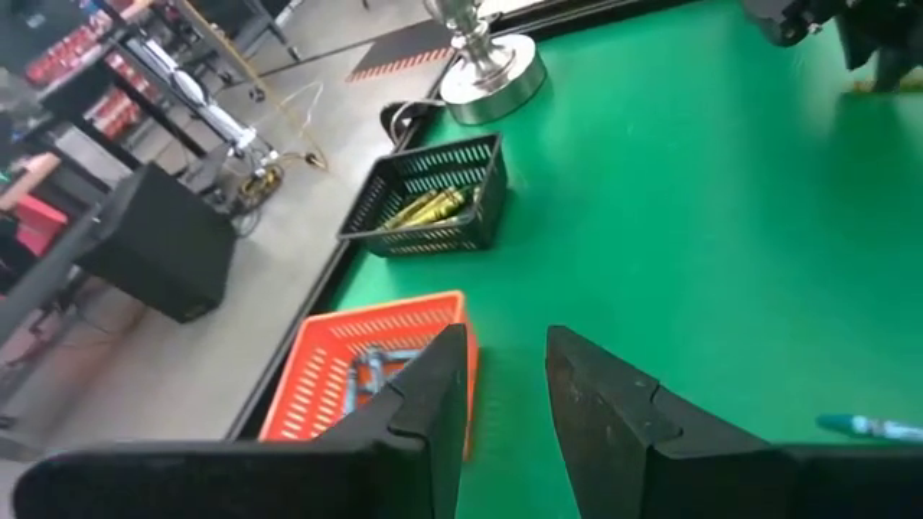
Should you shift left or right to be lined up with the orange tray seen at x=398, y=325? left
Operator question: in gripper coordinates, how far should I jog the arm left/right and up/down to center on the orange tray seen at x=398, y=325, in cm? left by 6.3, down by 11.4
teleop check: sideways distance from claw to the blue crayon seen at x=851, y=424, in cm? right by 17.8
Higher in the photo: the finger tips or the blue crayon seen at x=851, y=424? the finger tips
